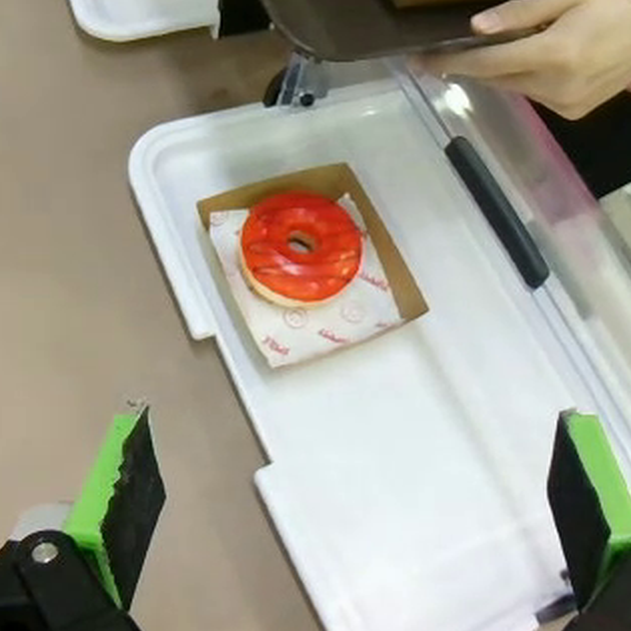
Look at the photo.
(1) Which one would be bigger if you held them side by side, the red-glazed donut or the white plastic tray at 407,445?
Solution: The white plastic tray
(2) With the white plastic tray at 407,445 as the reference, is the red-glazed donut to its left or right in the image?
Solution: Left
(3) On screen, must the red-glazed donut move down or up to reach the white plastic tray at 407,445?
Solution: Down
